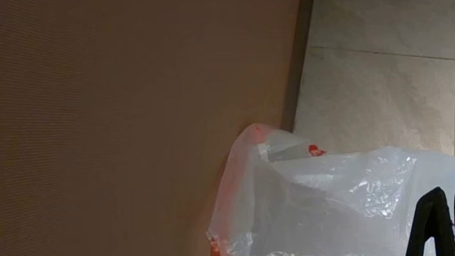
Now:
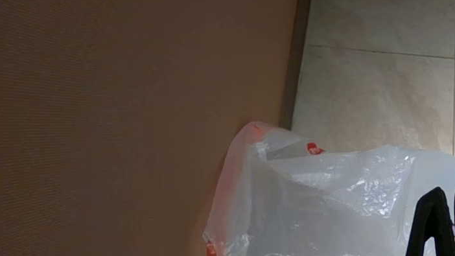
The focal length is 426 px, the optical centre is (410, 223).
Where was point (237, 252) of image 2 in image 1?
[241, 250]
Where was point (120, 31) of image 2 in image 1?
[125, 31]
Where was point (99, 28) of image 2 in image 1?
[104, 28]
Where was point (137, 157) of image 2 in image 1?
[141, 157]
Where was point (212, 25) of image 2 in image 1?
[216, 26]
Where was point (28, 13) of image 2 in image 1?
[35, 12]
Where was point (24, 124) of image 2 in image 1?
[31, 122]
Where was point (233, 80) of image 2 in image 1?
[235, 81]
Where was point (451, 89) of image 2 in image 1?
[453, 90]
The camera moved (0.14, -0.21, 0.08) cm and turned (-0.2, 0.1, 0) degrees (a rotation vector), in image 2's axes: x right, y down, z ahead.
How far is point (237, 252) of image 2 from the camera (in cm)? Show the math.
In image 1: (241, 250)
Lens distortion: small
Corrected for the turn = (241, 250) rotated by (0.2, -0.1, 0) degrees = (240, 249)
Parallax in x = 240 - 237 = 3 px, too small to triangulate
Depth by eye ~ 42.4 cm
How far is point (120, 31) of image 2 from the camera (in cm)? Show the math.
In image 1: (125, 31)
Lens distortion: small
Corrected for the turn = (125, 31) rotated by (0.2, -0.1, 0) degrees = (123, 29)
Parallax in x = 123 - 120 = 3 px, too small to triangulate
Depth by eye ~ 28.6 cm
